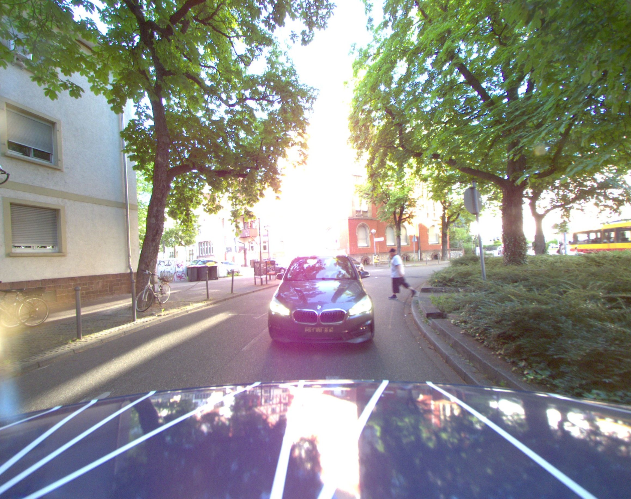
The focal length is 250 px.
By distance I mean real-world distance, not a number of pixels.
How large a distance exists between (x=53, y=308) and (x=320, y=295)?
380 inches

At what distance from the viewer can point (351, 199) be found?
27117 millimetres

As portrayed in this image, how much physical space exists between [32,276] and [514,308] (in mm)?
12274

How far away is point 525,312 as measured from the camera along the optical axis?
306 cm

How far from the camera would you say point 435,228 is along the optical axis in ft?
108

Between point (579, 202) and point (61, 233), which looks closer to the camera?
point (61, 233)

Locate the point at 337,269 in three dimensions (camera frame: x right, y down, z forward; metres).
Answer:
(0.49, 0.48, 5.84)

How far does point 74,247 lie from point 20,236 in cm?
139

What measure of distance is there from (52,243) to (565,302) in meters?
13.0

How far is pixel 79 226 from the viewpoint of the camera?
28.9ft

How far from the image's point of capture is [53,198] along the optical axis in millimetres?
8082

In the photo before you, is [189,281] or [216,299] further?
[189,281]

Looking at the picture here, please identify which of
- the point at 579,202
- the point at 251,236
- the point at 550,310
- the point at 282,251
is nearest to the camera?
the point at 550,310

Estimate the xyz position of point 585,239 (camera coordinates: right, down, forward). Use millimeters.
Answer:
(31260, -1151, 30724)

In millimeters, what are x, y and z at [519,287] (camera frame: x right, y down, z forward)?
(3669, 701, 4680)

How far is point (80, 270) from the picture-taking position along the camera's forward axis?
344 inches

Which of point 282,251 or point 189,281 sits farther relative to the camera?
point 282,251

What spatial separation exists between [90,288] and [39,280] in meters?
1.48

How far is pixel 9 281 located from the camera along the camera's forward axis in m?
6.89

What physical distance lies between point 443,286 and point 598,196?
11.7 m

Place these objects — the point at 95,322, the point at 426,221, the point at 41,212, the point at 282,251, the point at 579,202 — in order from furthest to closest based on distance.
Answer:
the point at 282,251 > the point at 426,221 > the point at 579,202 > the point at 41,212 > the point at 95,322

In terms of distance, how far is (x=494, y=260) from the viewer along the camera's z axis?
43.2 feet

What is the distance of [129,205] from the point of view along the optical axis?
10645 mm
